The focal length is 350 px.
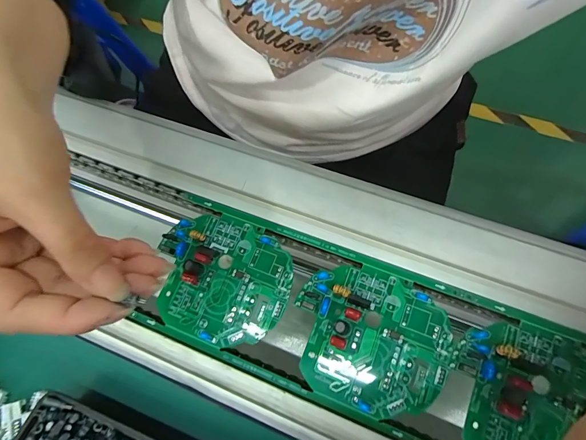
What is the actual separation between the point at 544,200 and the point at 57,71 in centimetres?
114.0

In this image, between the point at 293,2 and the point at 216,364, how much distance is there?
0.737 feet

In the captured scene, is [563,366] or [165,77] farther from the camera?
[165,77]

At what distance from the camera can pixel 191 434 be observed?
8.15 inches

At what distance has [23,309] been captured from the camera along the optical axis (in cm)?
14.6

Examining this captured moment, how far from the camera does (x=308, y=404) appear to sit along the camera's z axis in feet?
0.685

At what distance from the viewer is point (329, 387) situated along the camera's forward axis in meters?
0.215

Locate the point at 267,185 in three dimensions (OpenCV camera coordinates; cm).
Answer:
(-1.8, -2.4, 24.7)

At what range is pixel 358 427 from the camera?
205 millimetres

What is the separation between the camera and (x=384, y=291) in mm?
229

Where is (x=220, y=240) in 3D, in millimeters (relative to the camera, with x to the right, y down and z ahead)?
(-52, 15, 250)

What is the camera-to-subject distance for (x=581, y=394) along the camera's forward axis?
19.6 cm

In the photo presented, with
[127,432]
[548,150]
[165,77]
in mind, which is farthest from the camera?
[548,150]

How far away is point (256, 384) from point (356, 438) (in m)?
0.065

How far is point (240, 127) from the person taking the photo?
0.397 m

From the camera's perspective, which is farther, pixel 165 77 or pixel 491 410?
pixel 165 77

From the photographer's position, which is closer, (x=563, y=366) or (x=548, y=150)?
(x=563, y=366)

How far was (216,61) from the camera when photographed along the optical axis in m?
0.317

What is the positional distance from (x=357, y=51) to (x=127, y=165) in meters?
0.186

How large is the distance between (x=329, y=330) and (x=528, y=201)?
1018 millimetres

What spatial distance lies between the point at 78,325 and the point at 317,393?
13.8cm

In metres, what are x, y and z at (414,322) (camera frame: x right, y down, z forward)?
(0.077, 0.064, 0.221)

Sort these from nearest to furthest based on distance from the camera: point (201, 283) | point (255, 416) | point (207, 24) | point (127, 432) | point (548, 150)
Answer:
point (127, 432) < point (255, 416) < point (201, 283) < point (207, 24) < point (548, 150)
